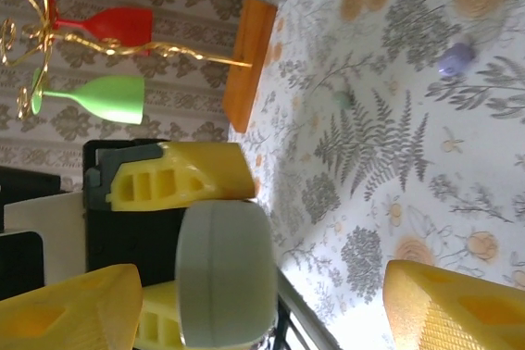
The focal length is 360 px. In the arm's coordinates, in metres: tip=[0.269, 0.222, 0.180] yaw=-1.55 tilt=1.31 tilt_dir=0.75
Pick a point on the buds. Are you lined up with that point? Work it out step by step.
Buds: pixel (456, 58)
Going straight down, the gripper lands at: (270, 279)
Gap right in the picture ≈ -0.041 m, after correcting for the viewing angle (in raw pixels, the point is right of the landing spot)
Gap up in the picture ≈ 0.128 m
Picture right, in the arm's axes = (cos(yaw), sin(yaw)) = (cos(-1.55), sin(-1.55)) = (0.021, -1.000)
Picture up, in the arm's axes = (-sin(yaw), cos(yaw)) = (1.000, 0.021)
Move = gap right · picture right + gap up · picture up = -0.041 · (0.021, -1.000) + 0.128 · (1.000, 0.021) = (0.127, 0.044) m
Goal = tip + move = (0.269, 0.222) + (0.127, 0.044) = (0.396, 0.266) m
Distance to move = √(0.127² + 0.044²) = 0.134 m
Lined up (within 0.02 m)? 0.134 ≥ 0.02, so no
